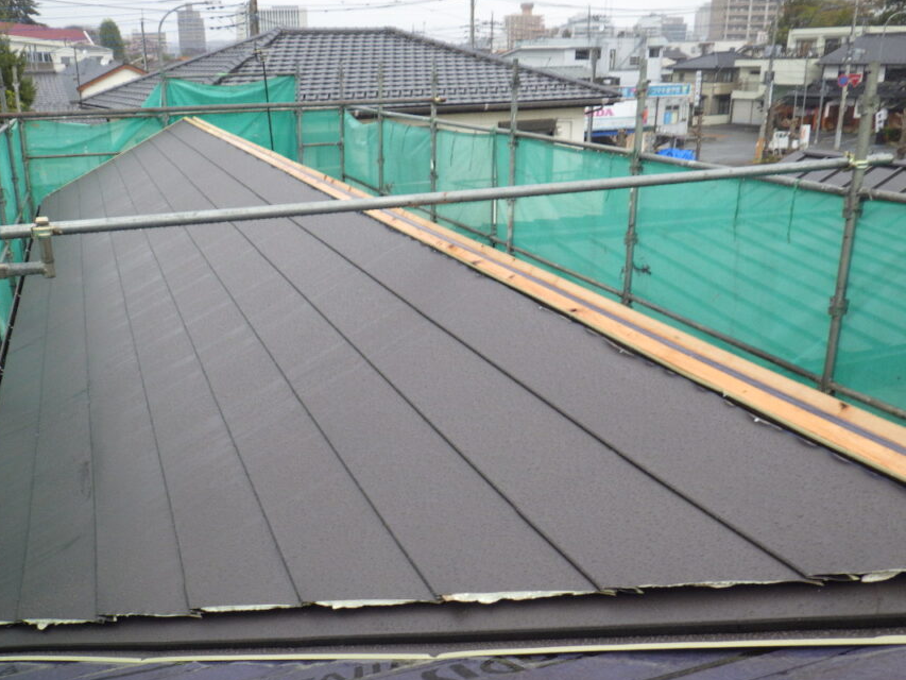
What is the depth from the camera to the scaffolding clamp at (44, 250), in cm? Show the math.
Edges: (41, 216), (46, 276)
Actual size across the view ≈ 21.3 cm
Size in the image = √((46 - 41)² + (276 - 216)²) = 60 px
Focal length ≈ 880 px
Depth = focal length × actual size / size in the image = 880 × 21.3 / 60 = 312.4 cm
